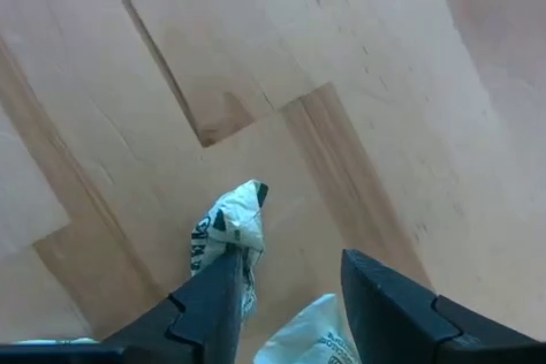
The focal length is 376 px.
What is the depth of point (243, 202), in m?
0.108
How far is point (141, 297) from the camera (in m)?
0.111
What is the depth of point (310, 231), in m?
0.115
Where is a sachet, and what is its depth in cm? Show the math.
Pixel: (232, 231)
Edges: (192, 246), (264, 250)
Span in pixels = sqrt((264 - 192)^2 + (250 - 246)^2) = 72 px
Actual span: about 2.1 cm
Distance from the camera = focal length * actual span / span in pixels = 376 * 2.1 / 72 = 11.0 cm
